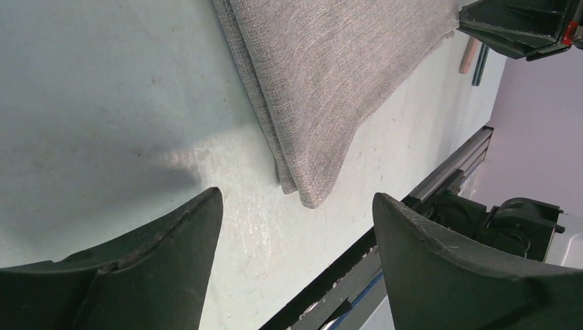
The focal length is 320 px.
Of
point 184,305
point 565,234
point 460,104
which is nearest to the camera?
point 184,305

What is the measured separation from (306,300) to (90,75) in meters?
0.238

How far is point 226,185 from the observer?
0.167 metres

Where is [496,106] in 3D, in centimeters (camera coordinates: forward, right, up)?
(66.1, 43.3, 12.4)

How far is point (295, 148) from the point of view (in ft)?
0.588

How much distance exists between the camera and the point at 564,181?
0.619 meters

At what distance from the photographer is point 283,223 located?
21.5 cm

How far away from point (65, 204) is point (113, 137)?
0.093 feet

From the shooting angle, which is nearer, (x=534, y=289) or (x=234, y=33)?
(x=534, y=289)

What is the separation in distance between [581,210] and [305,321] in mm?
655

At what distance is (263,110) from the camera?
164 millimetres

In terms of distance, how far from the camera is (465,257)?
0.073m

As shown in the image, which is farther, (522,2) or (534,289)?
(522,2)

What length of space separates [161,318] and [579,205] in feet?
2.636

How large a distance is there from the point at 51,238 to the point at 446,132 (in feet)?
1.437

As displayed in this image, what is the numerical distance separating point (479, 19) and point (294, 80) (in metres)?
0.219

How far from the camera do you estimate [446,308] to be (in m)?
0.075

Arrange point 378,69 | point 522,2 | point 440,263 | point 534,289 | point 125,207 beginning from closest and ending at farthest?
point 534,289 → point 440,263 → point 125,207 → point 378,69 → point 522,2

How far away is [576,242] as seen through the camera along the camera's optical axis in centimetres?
35.7

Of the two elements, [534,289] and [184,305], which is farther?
[184,305]

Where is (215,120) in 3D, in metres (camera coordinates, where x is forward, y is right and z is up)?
(0.149, -0.035, 0.021)

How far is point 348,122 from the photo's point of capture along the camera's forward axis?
227 mm

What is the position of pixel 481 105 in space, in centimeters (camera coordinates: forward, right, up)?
(54.2, 33.0, 10.3)
